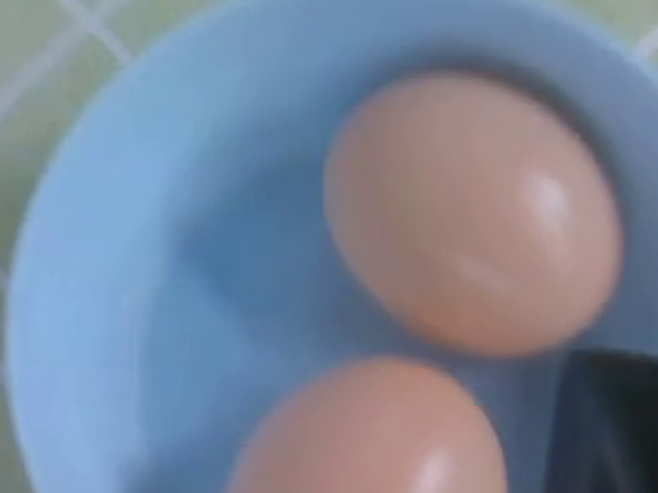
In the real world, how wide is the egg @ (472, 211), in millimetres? roughly 54mm
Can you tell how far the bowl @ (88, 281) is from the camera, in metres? roughly 0.263m
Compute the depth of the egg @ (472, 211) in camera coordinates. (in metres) roughly 0.239m
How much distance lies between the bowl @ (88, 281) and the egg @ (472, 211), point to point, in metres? roughly 0.070m
